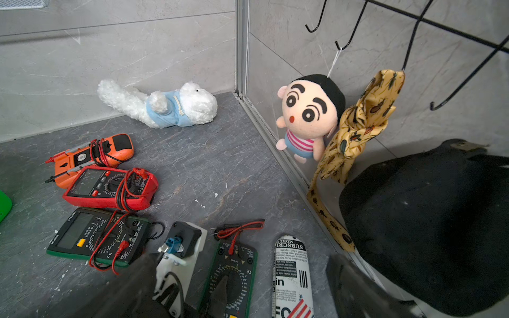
In the gripper's forward direction, the gap from the tips to the red meter at (103, 187) measures 24.5 cm.
The fingertips would come level with the dark green multimeter at (78, 235) after a forward move of 17.5 cm.
With the gripper as reference, the red meter at (103, 187) sits to the left.
